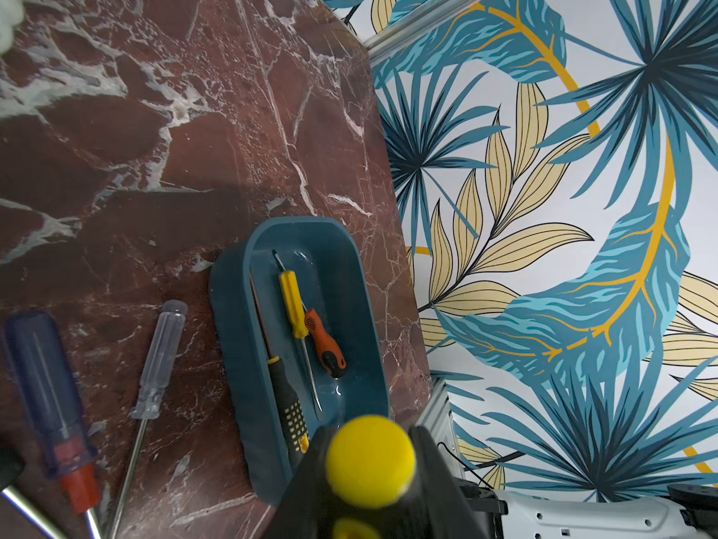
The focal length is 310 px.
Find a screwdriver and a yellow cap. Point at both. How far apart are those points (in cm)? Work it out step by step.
Screwdriver: at (32, 340), depth ≈ 15.8 cm
Yellow cap: at (369, 458), depth ≈ 6.5 cm
Gap across the image ≈ 17.5 cm
Depth gap = 15.8 − 6.5 = 9.3 cm
Distance = √(gap across the image² + depth gap²) = √(17.5² + 9.3²) = 19.8 cm
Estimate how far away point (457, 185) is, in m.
0.663
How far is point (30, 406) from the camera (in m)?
0.155
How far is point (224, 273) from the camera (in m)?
0.238
